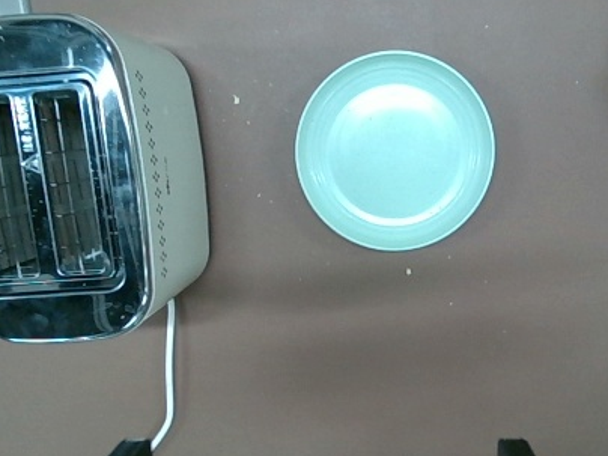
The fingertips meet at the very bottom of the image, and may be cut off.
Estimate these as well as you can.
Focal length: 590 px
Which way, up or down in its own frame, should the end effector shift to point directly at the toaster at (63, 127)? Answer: up
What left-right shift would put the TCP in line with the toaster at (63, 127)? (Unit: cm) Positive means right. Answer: -22.5
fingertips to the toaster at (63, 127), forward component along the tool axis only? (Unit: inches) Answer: 11.8
